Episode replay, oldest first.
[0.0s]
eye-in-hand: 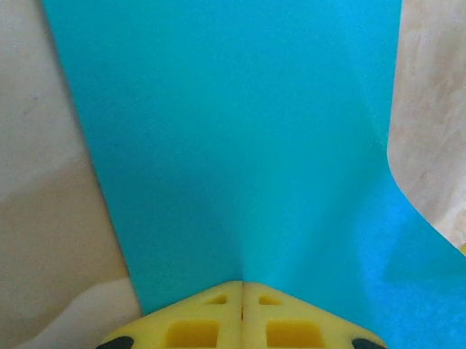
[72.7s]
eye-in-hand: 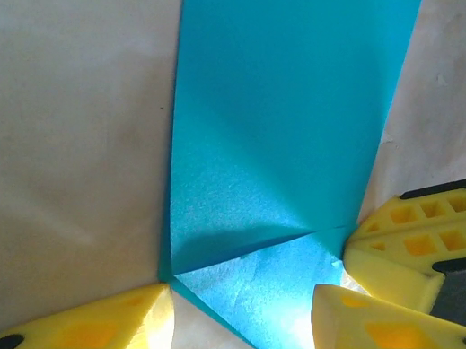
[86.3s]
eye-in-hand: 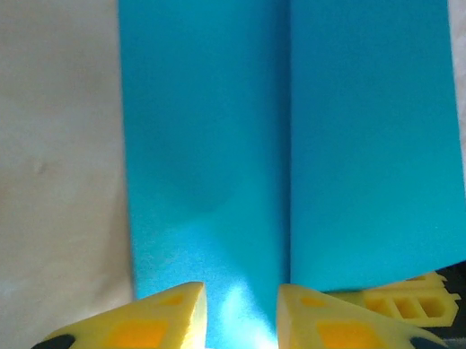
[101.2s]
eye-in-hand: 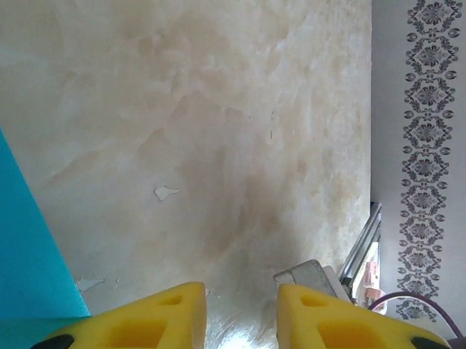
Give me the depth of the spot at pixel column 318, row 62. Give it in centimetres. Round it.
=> It's roughly 33 cm from the lens.
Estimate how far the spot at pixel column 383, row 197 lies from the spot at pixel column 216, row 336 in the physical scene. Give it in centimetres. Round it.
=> Somewhere around 50 cm.
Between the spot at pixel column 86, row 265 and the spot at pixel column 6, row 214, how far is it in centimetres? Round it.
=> Roughly 4 cm in a straight line.
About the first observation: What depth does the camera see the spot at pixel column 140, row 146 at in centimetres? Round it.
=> Depth: 6 cm.
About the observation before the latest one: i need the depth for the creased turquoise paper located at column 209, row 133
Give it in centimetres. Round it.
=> I'd say 10 cm.
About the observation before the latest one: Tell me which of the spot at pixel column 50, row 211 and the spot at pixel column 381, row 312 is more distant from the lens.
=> I'd go with the spot at pixel column 381, row 312.
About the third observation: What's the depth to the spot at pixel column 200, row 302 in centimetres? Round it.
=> I'd estimate 8 cm.
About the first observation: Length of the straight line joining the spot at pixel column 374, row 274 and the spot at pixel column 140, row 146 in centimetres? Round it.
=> I get 9 cm.
